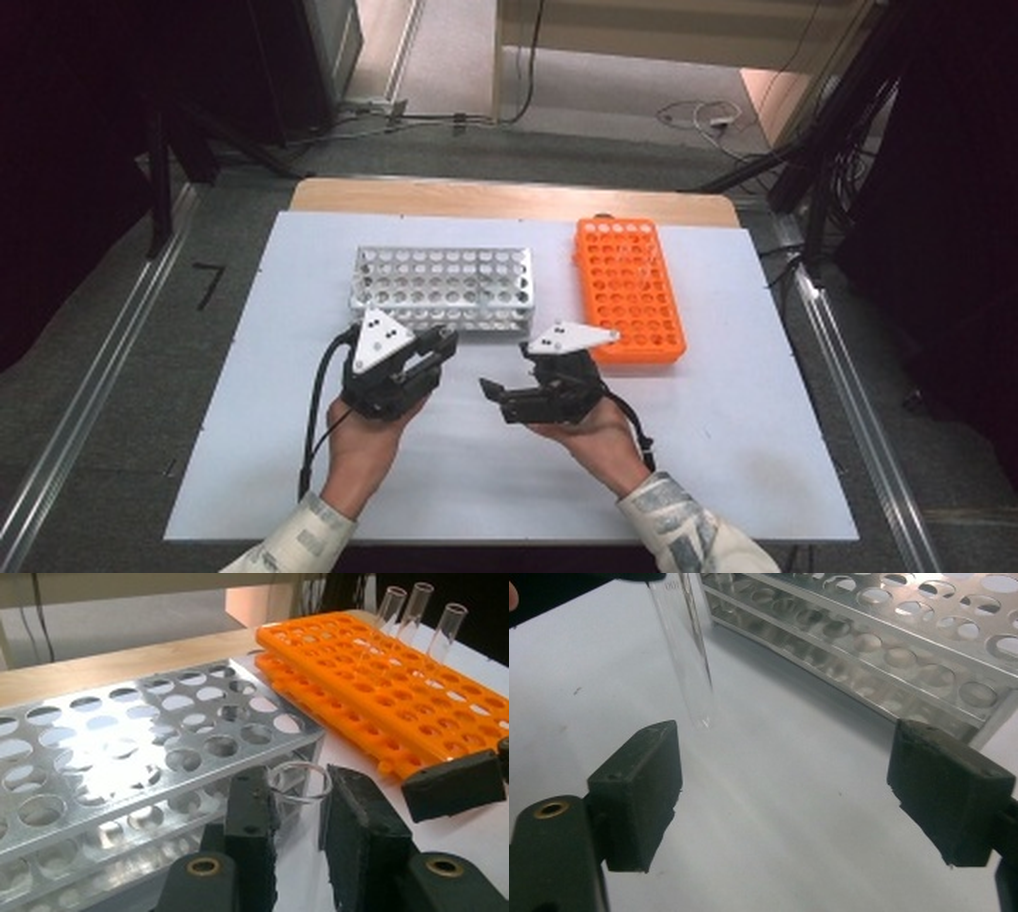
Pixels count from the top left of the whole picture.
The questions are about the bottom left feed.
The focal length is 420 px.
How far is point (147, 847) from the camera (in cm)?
21.8
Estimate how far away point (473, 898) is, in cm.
6.5
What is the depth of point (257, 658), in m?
0.418
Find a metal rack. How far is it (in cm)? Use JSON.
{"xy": [66, 785], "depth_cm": 19.2}
